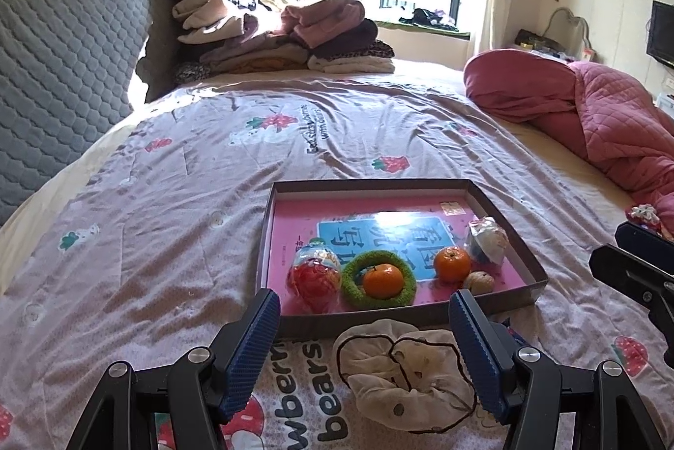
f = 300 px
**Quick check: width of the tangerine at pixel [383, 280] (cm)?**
4.0

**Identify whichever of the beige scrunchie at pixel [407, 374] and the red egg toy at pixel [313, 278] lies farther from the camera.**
red egg toy

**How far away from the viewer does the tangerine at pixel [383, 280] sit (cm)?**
27.8

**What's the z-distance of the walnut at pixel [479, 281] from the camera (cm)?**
28.4

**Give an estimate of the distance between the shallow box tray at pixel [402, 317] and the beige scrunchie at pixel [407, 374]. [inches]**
2.6

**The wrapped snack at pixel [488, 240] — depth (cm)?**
31.2

